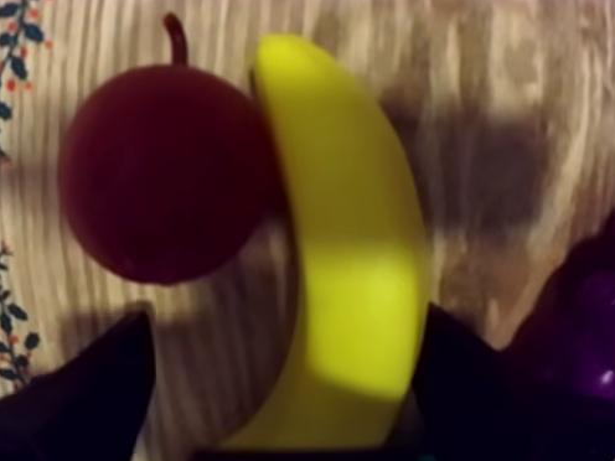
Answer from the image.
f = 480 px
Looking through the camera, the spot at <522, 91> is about 5.0 in away.
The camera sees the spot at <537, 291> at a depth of 5.6 in.
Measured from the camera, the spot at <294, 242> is 5.4 in away.
